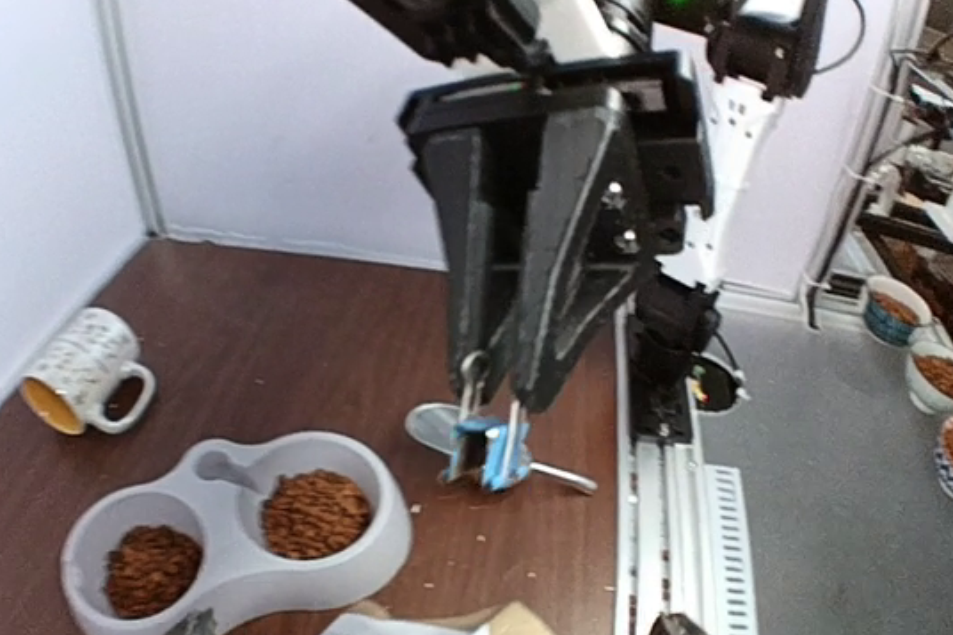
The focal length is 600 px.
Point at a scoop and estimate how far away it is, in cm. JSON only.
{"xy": [432, 422], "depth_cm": 51.9}
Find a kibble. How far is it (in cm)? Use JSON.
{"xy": [317, 511], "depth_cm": 47.8}
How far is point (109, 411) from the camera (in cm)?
59.6
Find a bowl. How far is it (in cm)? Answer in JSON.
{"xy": [925, 395], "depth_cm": 56.8}
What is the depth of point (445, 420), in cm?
52.2
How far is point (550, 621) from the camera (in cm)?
43.8
